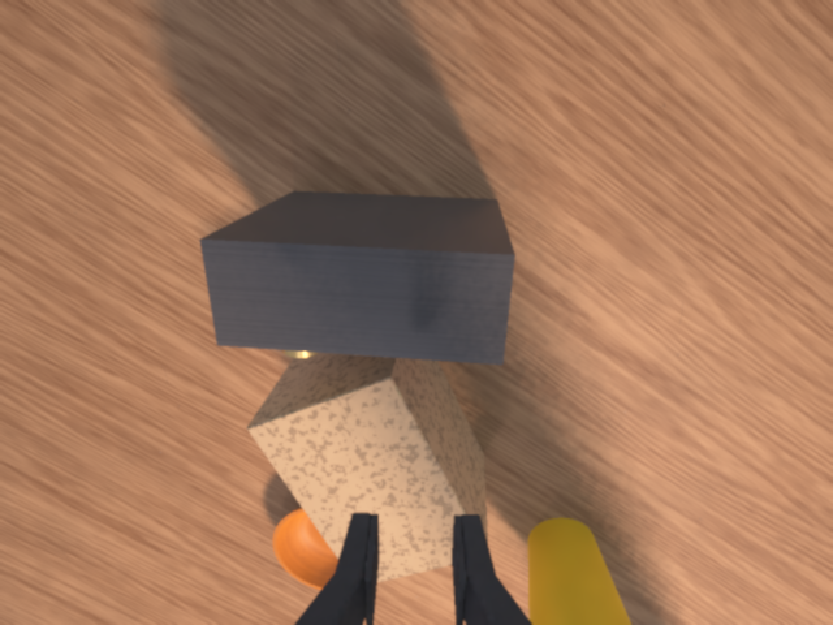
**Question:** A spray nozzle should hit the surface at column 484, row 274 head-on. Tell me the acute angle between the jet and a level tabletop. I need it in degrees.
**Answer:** approximately 90°

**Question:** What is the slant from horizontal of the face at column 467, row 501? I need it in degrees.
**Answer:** approximately 89°

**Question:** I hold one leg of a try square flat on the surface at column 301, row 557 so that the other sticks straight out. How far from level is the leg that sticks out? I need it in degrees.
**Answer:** approximately 39°

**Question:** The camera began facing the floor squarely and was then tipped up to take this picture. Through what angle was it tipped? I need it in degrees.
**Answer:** approximately 24°

